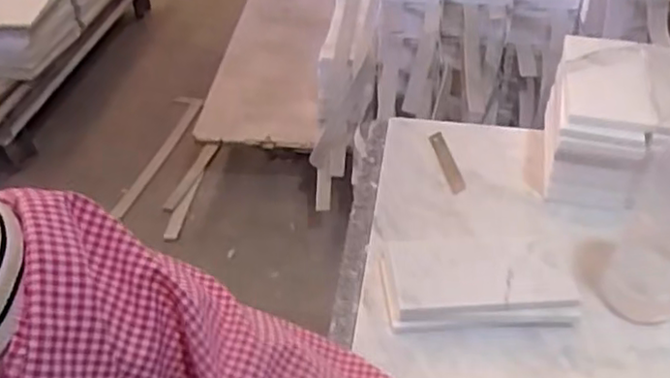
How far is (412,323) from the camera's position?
0.560 meters

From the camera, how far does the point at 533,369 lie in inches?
21.01

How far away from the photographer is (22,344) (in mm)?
239

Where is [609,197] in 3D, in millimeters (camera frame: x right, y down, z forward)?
(270, 8, 664)

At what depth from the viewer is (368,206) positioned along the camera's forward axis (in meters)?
0.691

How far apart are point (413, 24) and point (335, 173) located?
0.414 metres

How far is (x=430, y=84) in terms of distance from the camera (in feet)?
5.502

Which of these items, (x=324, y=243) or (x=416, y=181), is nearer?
(x=416, y=181)

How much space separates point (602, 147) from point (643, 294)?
0.489ft

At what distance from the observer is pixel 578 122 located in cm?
62.5

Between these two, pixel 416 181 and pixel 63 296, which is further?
pixel 416 181

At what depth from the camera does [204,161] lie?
2.023m

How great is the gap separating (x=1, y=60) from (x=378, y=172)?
181.5cm

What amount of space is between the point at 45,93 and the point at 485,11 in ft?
4.893

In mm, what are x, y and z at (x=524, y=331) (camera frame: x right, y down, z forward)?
(160, 120, 565)

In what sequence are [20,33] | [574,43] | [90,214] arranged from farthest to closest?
[20,33], [574,43], [90,214]

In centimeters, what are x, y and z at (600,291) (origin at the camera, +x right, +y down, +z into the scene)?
(22.8, 8.8, 57.7)

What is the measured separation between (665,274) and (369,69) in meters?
1.259

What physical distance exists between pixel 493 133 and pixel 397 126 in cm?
11.1

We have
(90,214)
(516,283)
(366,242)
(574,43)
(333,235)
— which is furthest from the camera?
(333,235)

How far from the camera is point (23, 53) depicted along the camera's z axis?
6.907 ft

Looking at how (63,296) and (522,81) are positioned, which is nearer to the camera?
(63,296)

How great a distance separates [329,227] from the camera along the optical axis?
1.837 meters
